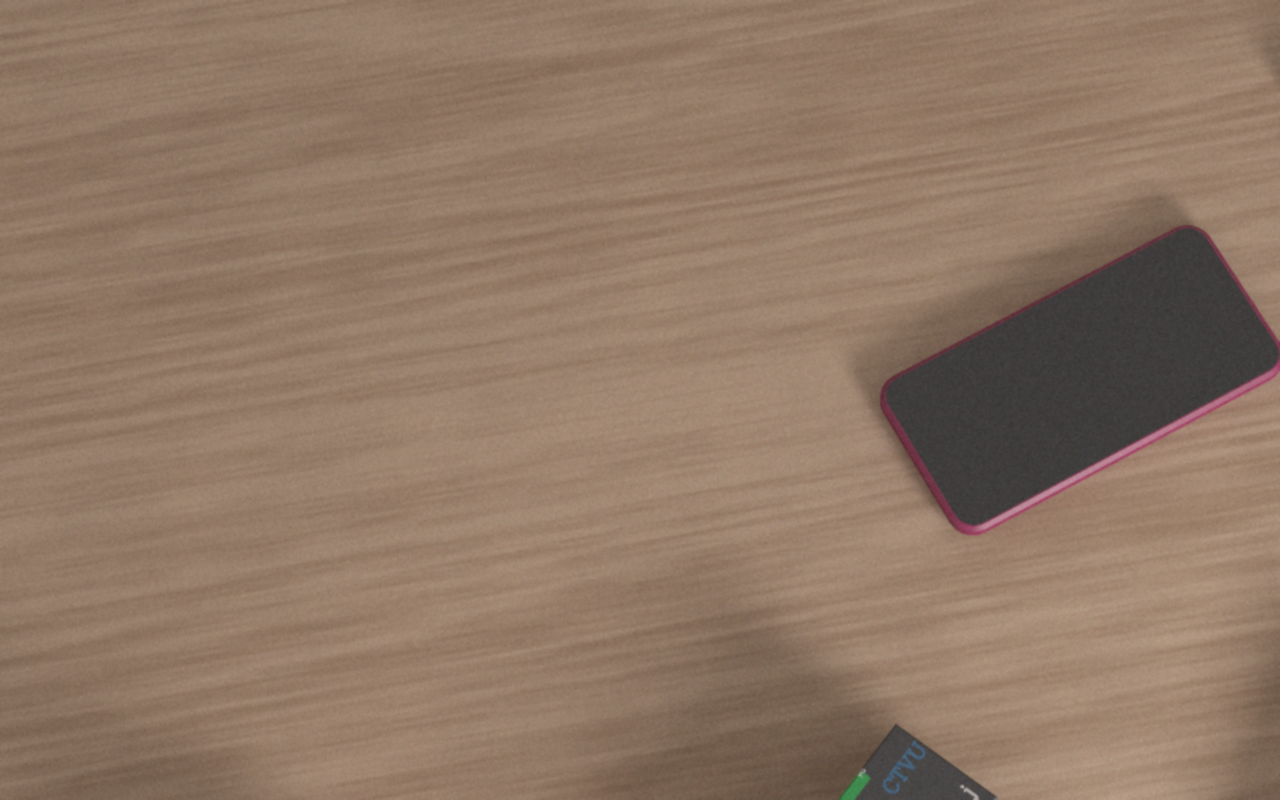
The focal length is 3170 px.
- How far from point [969, 432] is the phone located at [1080, 379]?
- 4.7 centimeters or so.
- What's the camera depth reading for the phone located at [1080, 379]?
- The depth is 118.8 centimeters.
- Can you tell how far point [1247, 371] is from the camera?
- About 118.6 centimeters from the camera.
- camera to point [969, 432] distance pls
- Approximately 118.3 centimeters.
- Work out how far point [915, 373] is from the camera's viewpoint.
- The depth is 119.2 centimeters.
